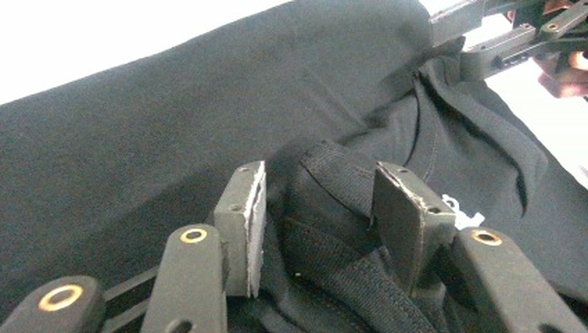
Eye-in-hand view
**How far do you reckon the point at (35, 158) is from the point at (133, 172)?
Options: 14.3 centimeters | 31.5 centimeters | 3.0 centimeters | 6.5 centimeters**
3.0 centimeters

**hey which is further back, the point at (179, 211) or the point at (416, 268)
Options: the point at (416, 268) | the point at (179, 211)**
the point at (179, 211)

**In three-dimensional space, how far apart are the point at (318, 196) and the point at (416, 268)?
Options: 28.7 centimeters | 3.8 centimeters | 7.5 centimeters | 14.7 centimeters**
3.8 centimeters

**Which object lies further away from the lens, the point at (185, 156) or the point at (318, 196)?
Options: the point at (318, 196) | the point at (185, 156)**
the point at (185, 156)

